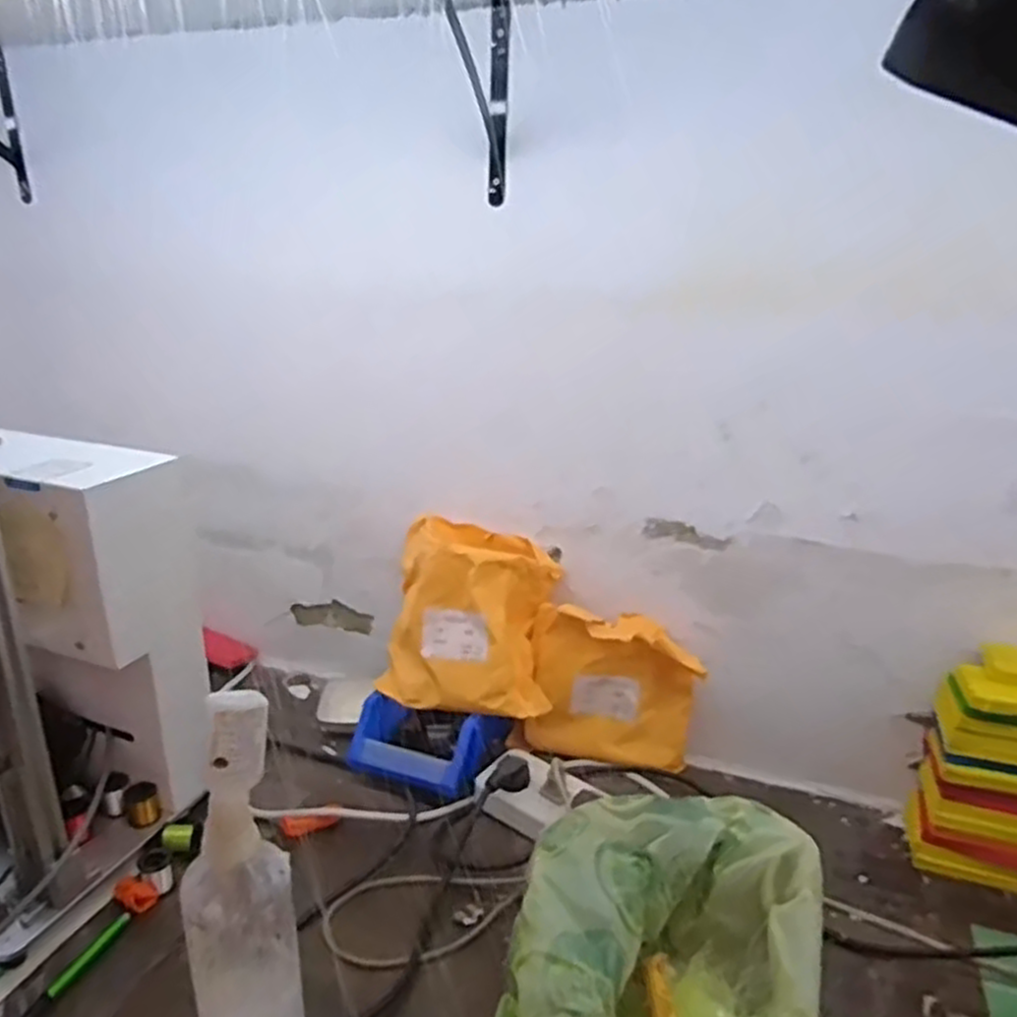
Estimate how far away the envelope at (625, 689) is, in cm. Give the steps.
Edge pixels: (534, 649), (705, 676)
Real span ≈ 18.0 cm
Span in pixels = √((705 - 534)² + (676 - 649)²) = 173 px
Focal length ≈ 770 px
Distance = focal length · real span / span in pixels = 770 · 18.0 / 173 = 80.1 cm
